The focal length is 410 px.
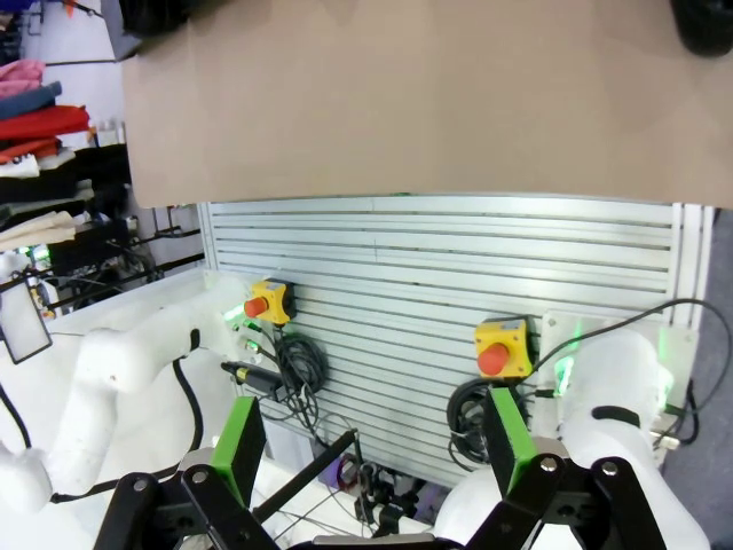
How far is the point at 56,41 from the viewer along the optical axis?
3122 millimetres

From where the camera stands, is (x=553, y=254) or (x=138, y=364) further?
(x=138, y=364)

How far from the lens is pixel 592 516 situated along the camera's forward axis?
0.091 metres

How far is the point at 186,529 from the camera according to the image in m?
0.093

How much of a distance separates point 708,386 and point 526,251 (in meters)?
1.082

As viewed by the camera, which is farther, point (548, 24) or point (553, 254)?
point (553, 254)

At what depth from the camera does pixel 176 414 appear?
1.136 meters

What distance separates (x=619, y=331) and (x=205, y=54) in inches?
31.63

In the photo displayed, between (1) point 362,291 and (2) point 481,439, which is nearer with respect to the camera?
(2) point 481,439

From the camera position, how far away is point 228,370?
1.082 meters

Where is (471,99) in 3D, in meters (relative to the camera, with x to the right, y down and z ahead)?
(0.117, -0.203, 0.421)

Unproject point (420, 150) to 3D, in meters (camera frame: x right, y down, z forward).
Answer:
(0.066, -0.157, 0.476)

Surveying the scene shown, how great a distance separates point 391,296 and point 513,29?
1.591 ft

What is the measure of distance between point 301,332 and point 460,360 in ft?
1.206

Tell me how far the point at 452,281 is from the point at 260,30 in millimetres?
501

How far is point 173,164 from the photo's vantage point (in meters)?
0.765

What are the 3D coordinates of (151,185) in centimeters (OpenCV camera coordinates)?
(-48.1, -22.1, 83.9)

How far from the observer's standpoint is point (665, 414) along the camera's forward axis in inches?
19.06

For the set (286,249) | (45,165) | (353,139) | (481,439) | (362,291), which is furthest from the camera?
(45,165)

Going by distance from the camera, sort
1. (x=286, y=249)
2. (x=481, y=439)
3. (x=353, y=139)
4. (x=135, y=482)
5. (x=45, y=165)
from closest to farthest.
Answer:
(x=135, y=482), (x=353, y=139), (x=481, y=439), (x=286, y=249), (x=45, y=165)

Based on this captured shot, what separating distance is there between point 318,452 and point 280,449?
19.3cm

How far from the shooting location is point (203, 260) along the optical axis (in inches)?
51.28

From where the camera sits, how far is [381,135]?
1.634 ft
